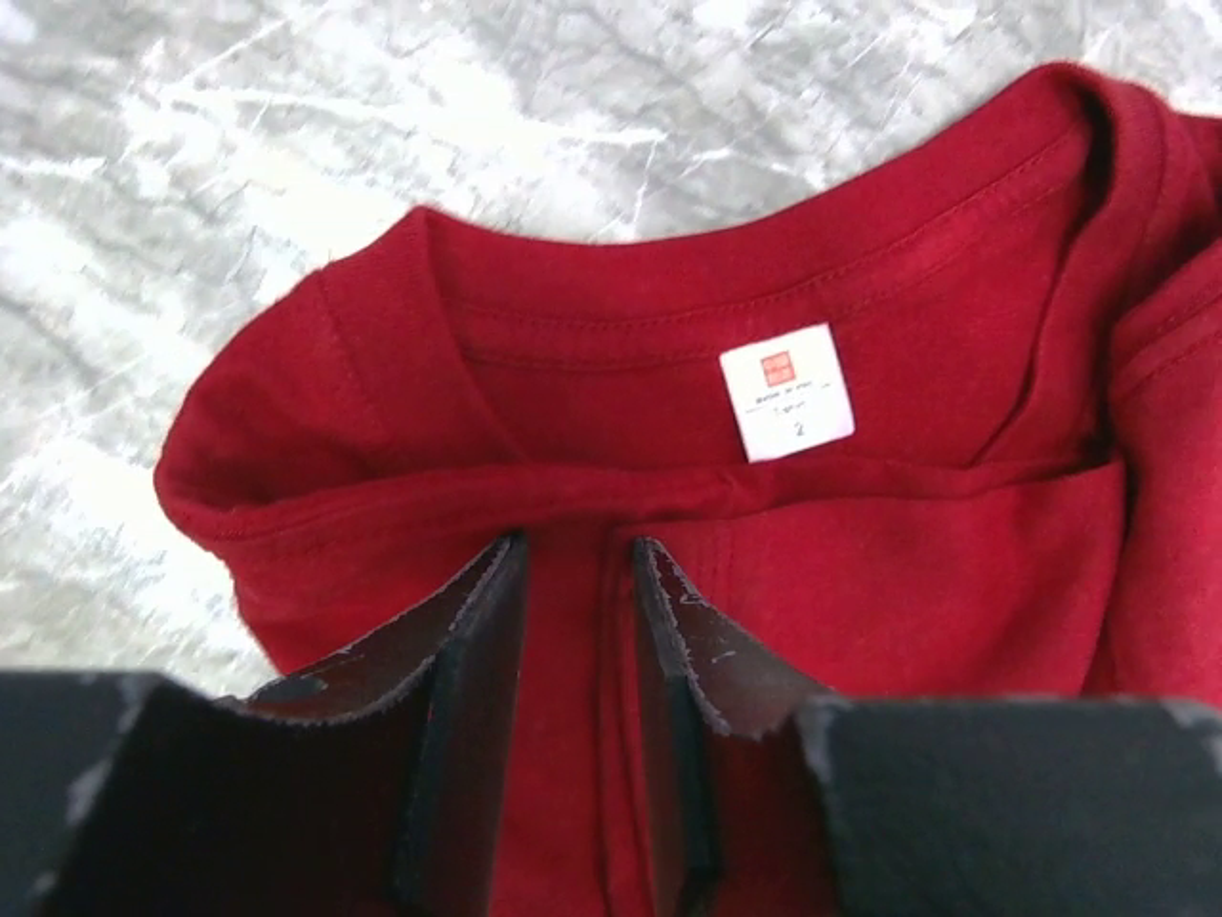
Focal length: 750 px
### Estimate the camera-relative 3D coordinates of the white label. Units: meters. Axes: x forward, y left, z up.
0.167, -0.039, 0.018

